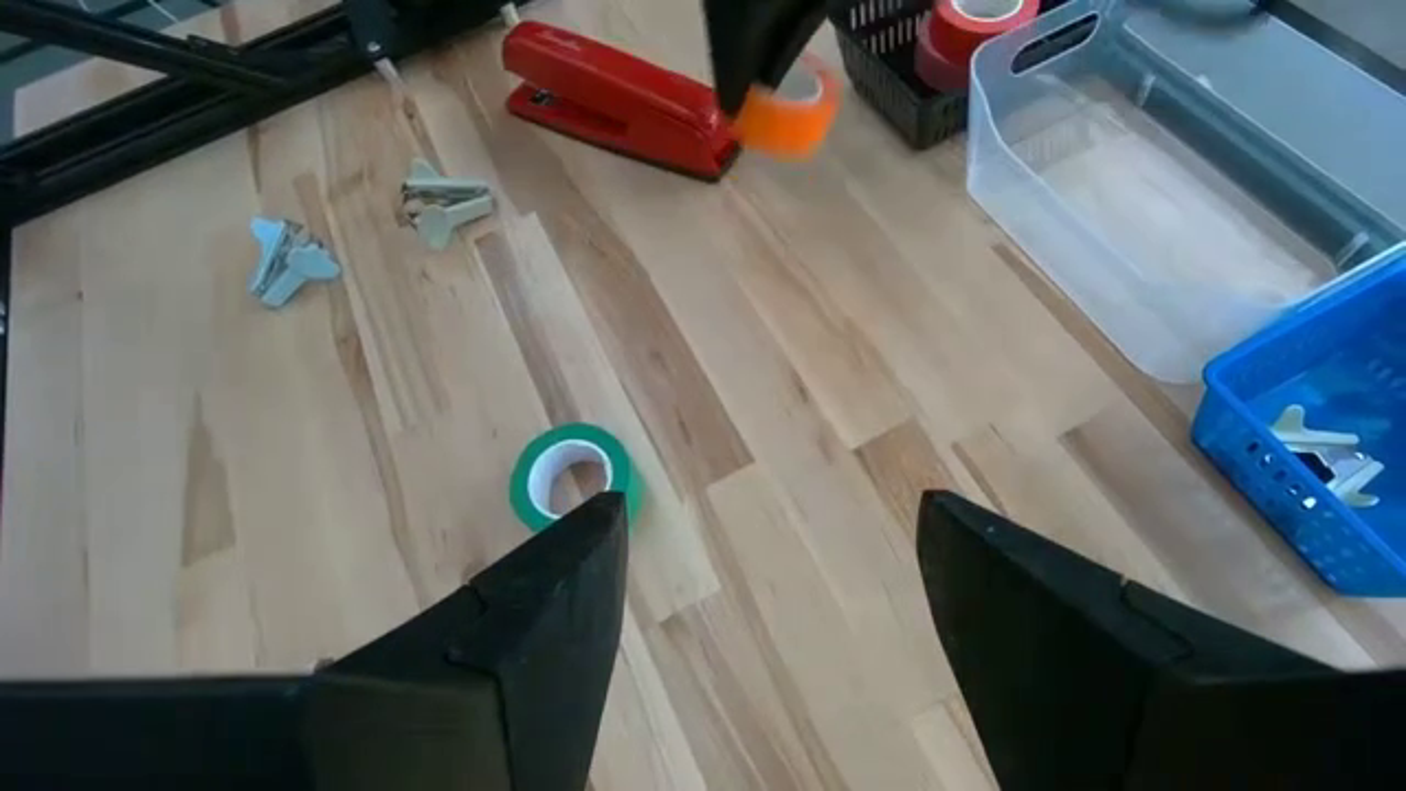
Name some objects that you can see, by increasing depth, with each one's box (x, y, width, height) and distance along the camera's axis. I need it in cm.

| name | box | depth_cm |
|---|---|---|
| blue plastic basket | [1193, 248, 213, 347] | 34.6 |
| green tape roll | [510, 424, 134, 108] | 35.7 |
| clear plastic container | [969, 0, 437, 382] | 40.9 |
| light blue clip | [248, 218, 93, 90] | 45.5 |
| red stapler | [503, 22, 237, 160] | 45.9 |
| light blue clip | [402, 158, 92, 92] | 46.6 |
| black plastic basket | [828, 0, 139, 149] | 47.2 |

